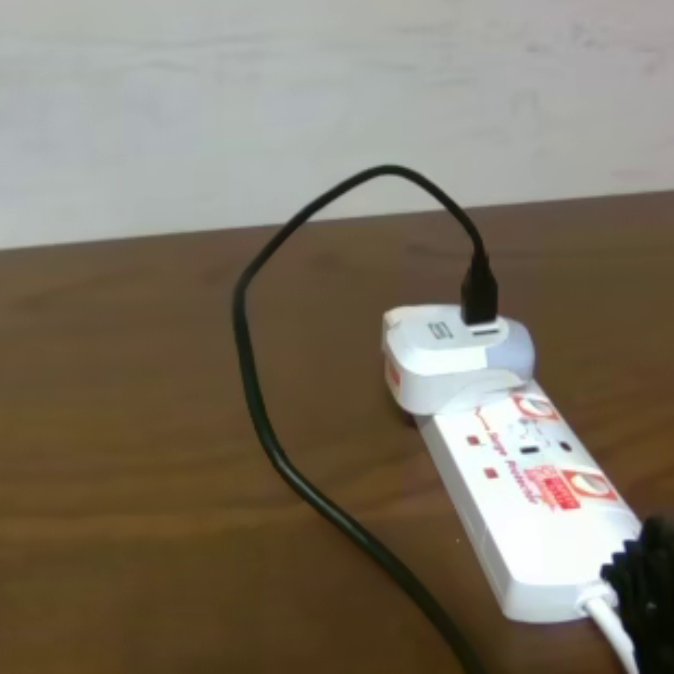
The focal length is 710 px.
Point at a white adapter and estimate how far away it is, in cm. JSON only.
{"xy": [551, 520], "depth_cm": 28.1}
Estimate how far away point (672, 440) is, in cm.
35.5
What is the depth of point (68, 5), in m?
0.523
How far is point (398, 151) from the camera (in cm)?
60.2
